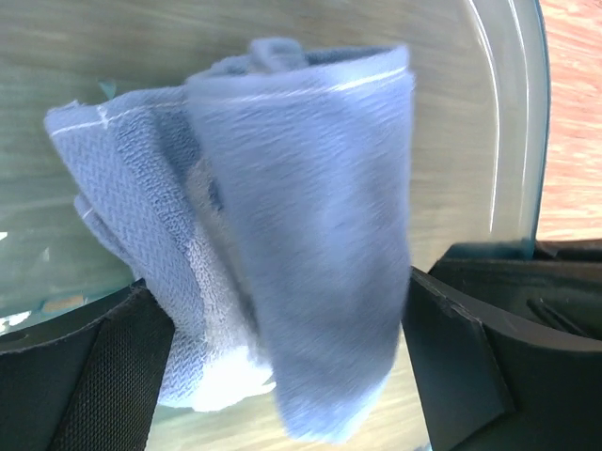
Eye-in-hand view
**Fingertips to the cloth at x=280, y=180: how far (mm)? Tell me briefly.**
51 mm away.

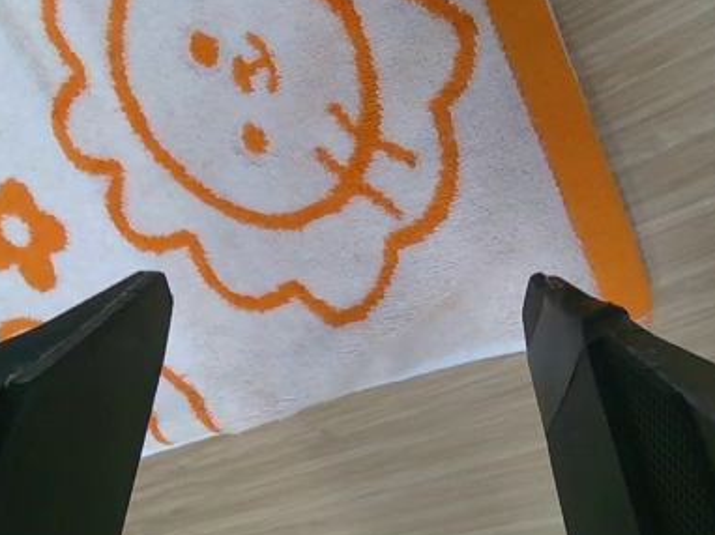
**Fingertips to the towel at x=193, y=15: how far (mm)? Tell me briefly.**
127 mm away.

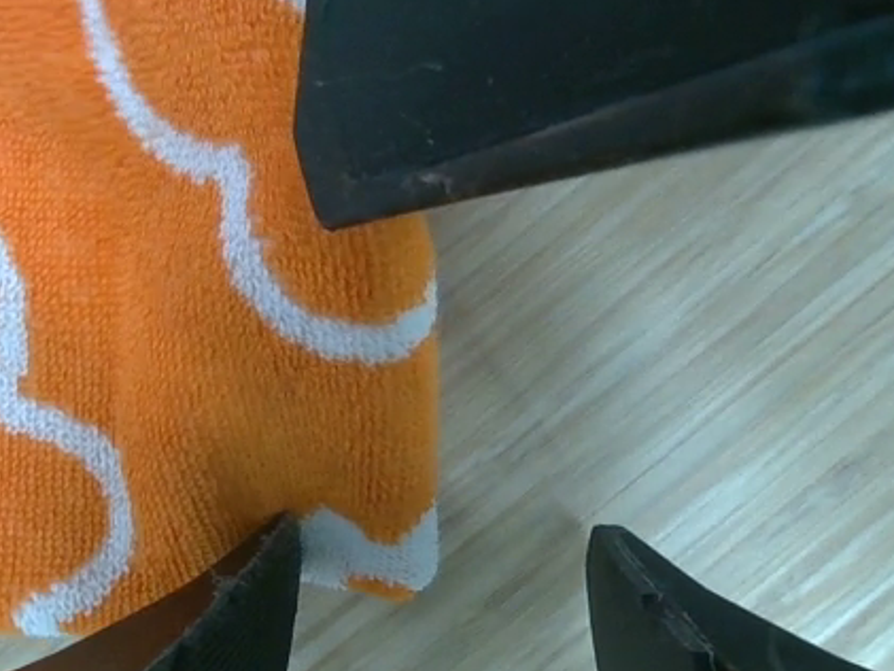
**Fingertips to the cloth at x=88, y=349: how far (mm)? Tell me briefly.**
71 mm away.

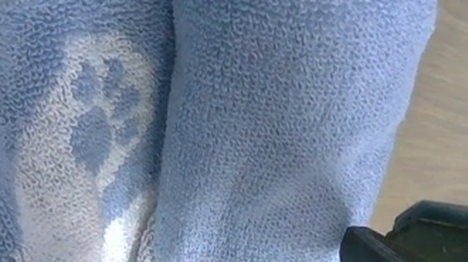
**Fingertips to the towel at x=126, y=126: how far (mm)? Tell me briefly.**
35 mm away.

